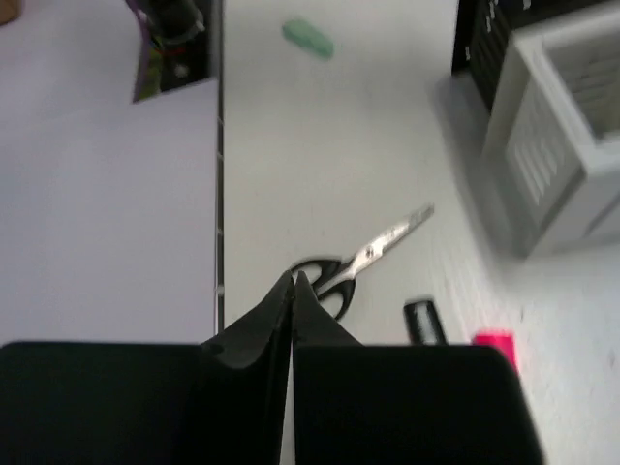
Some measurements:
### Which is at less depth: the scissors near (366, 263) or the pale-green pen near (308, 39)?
That's the scissors.

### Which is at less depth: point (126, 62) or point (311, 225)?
That's point (311, 225).

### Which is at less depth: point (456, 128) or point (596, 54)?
That's point (596, 54).

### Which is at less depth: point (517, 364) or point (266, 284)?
That's point (517, 364).

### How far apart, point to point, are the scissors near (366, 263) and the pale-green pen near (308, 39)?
About 28.9 cm, straight-line.

